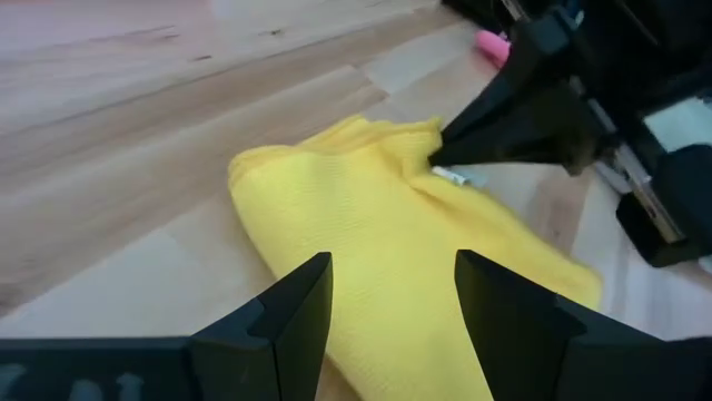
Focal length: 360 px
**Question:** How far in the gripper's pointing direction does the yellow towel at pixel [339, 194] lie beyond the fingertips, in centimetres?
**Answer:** 7.7 centimetres

